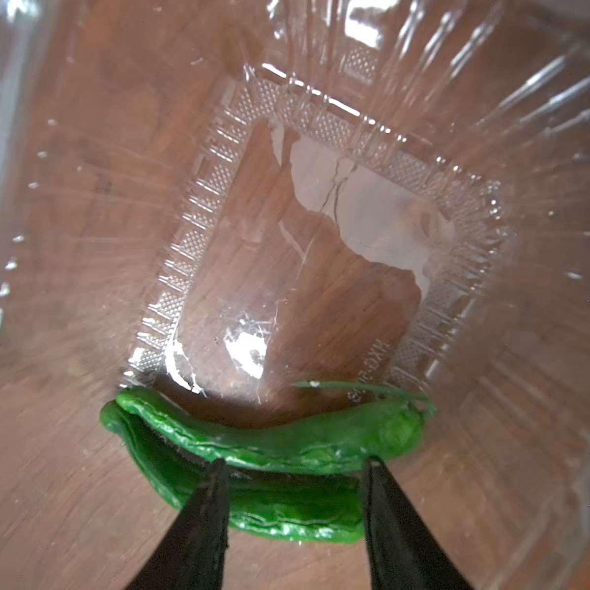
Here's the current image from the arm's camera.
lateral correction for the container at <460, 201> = Right
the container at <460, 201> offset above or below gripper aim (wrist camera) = 7 cm up
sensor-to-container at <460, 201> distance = 10 cm
